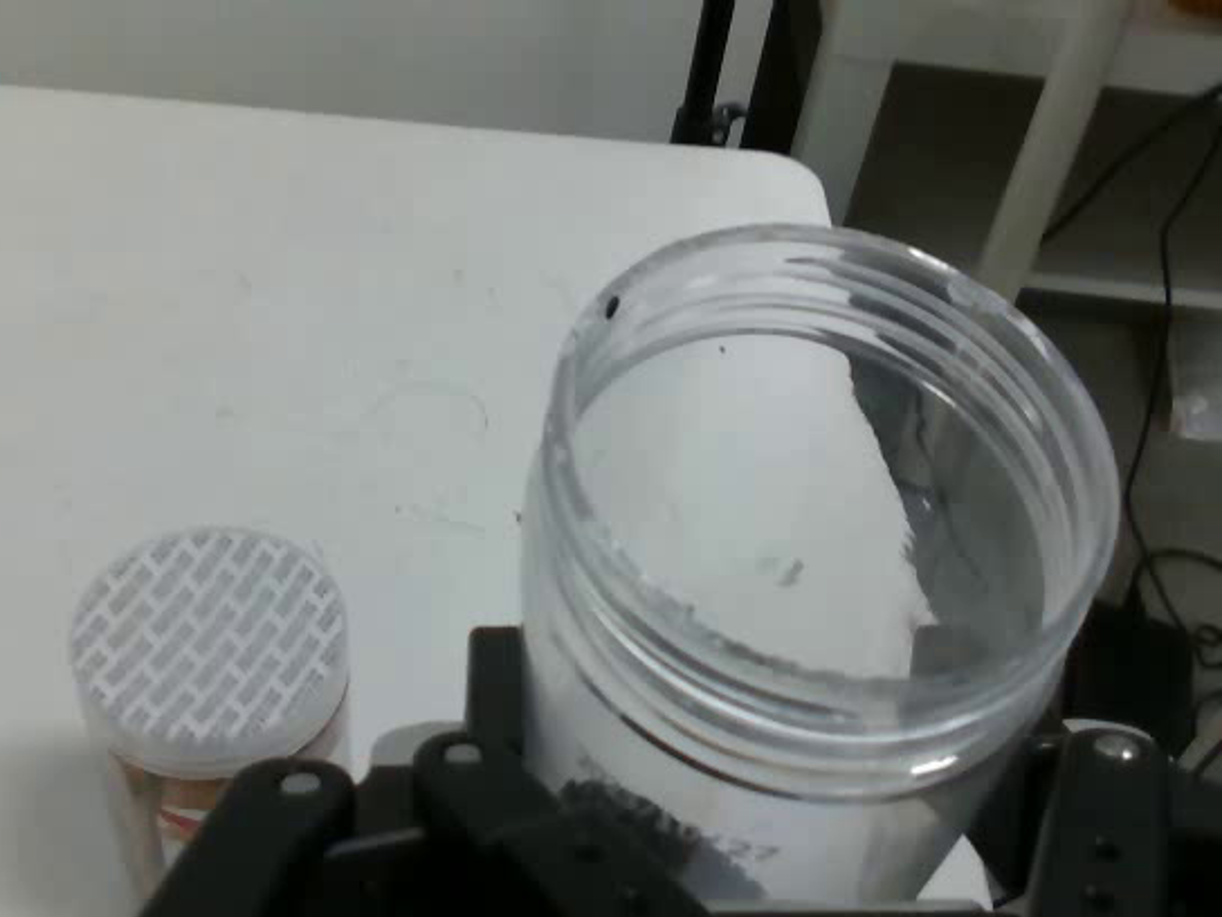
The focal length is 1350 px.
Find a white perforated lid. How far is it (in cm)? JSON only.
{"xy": [210, 648], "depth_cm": 31.7}
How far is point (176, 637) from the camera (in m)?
0.318
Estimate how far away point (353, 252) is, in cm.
60.7
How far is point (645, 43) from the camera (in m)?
1.035
